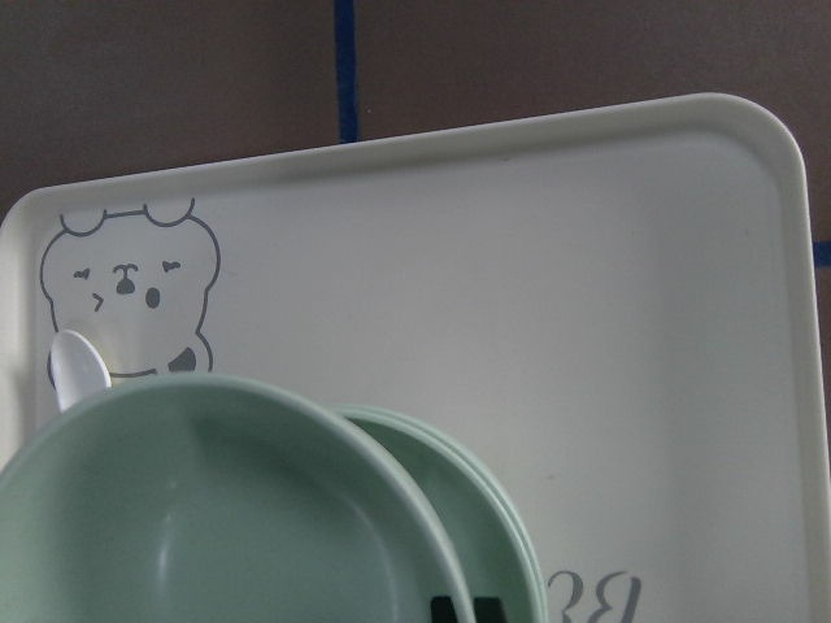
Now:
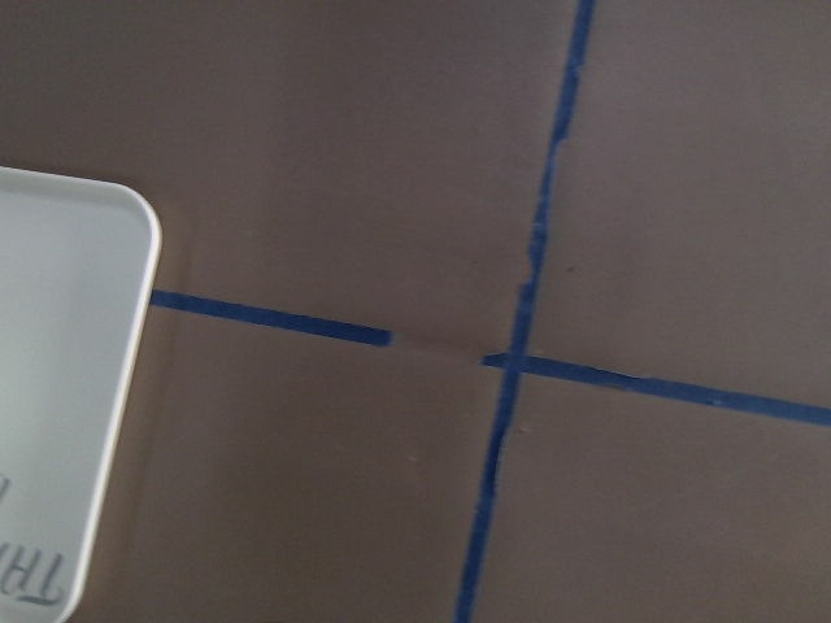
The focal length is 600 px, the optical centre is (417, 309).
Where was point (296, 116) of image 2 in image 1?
out of view
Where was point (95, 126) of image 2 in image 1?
[610, 29]
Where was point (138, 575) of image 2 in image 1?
out of view
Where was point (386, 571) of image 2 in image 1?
out of view
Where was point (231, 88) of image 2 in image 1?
out of view
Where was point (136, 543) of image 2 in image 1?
out of view
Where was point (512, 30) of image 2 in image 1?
out of view
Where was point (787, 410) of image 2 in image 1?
out of view
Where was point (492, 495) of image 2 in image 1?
out of view
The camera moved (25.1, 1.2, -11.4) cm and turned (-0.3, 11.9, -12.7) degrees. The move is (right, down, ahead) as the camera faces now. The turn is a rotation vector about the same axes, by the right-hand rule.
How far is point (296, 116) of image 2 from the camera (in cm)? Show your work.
Match in image 1: out of view, so can't triangulate
Depth by eye ≈ 36.6 cm
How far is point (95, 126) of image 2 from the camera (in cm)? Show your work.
Match in image 1: (610, 29)
Lens distortion: small
Without the rotation = (610, 29) rotated by (0.3, -11.9, 12.7) degrees = (534, 73)
Parallax in x = 534 - 95 = 439 px
Pixels from centre = 534 - 417 = 117 px
Depth = (focal length × move right - pixels from centre × move ahead) / parallax = (600 × 25.1 - 117 × (-11.4)) / 439 = (15060 - (-1333.8)) / 439 = 16393.8 / 439 = 37.3 cm
